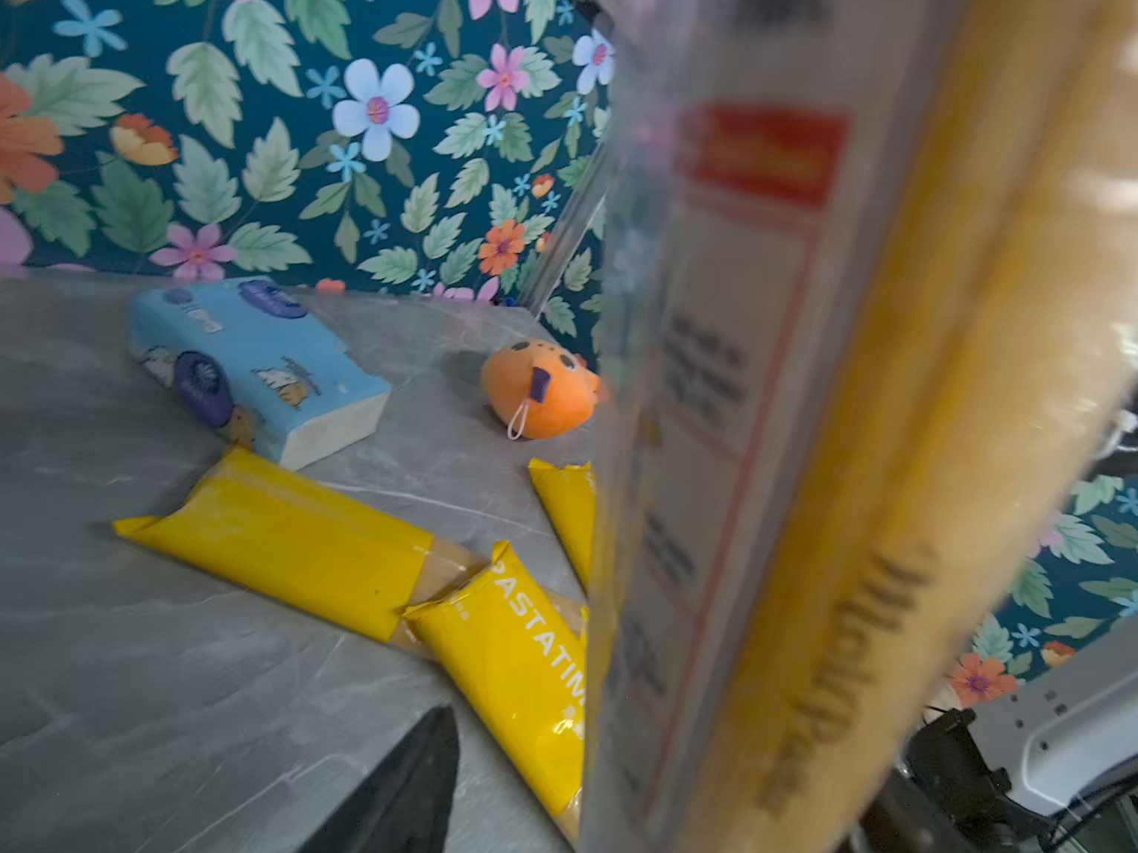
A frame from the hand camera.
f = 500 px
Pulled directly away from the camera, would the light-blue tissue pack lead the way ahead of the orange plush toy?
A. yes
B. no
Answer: B
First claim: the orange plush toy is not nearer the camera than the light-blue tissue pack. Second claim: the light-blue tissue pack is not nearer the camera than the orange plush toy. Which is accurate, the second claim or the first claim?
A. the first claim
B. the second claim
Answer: A
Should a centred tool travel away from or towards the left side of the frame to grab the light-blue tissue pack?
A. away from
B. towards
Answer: B
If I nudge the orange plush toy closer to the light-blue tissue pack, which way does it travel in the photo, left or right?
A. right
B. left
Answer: B
